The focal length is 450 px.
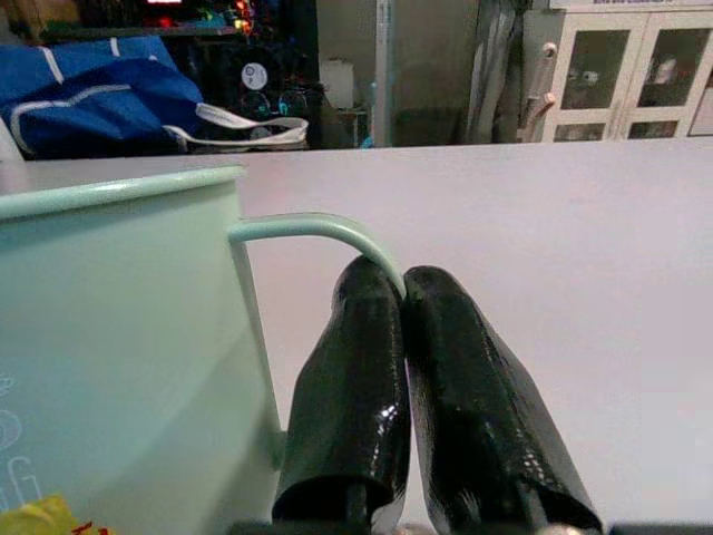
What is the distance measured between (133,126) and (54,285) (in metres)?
0.58

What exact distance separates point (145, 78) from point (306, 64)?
481mm

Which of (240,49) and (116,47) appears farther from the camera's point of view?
(240,49)

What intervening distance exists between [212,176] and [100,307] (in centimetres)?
3.4

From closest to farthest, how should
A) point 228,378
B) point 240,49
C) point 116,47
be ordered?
point 228,378 → point 116,47 → point 240,49

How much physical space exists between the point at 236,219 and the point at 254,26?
41.63 inches

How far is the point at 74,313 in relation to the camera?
77 millimetres

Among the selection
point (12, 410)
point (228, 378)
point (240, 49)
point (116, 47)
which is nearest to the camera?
point (12, 410)

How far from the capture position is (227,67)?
82.7 centimetres

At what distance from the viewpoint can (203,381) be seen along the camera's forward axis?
9.7 cm

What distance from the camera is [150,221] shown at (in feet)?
0.28

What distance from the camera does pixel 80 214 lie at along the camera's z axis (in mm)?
75

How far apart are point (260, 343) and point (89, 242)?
5.1 centimetres

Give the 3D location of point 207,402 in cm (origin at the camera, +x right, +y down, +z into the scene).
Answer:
(-3.3, 3.0, 9.8)

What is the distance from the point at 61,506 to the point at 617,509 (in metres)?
0.15

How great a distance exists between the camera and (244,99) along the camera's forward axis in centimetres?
82.0

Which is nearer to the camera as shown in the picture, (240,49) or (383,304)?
(383,304)

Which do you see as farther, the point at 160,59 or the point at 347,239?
the point at 160,59

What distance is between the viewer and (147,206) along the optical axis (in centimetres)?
8.4

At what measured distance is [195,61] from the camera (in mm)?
839

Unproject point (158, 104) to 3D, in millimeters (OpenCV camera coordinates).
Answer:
(-267, -214, 599)

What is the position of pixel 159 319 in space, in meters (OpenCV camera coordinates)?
(-0.039, 0.011, 0.088)

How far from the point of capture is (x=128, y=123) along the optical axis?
56.8 cm
